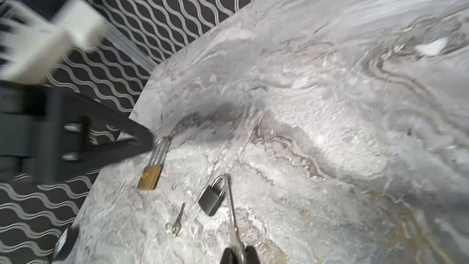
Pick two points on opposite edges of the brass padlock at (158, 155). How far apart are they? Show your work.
Real size ≈ 12.2 cm
Edge pixels: (144, 190), (167, 136)
Size in the image = √((167 - 144)² + (190 - 136)²) = 59 px
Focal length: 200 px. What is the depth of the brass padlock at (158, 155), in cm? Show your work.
Distance = focal length × real size / size in the image = 200 × 12.2 / 59 = 41.4 cm
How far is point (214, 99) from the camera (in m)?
0.40
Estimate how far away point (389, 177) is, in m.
0.16
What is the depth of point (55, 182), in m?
0.15
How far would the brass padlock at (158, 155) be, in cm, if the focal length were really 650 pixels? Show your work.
Distance = focal length × real size / size in the image = 650 × 12.2 / 59 = 134.4 cm
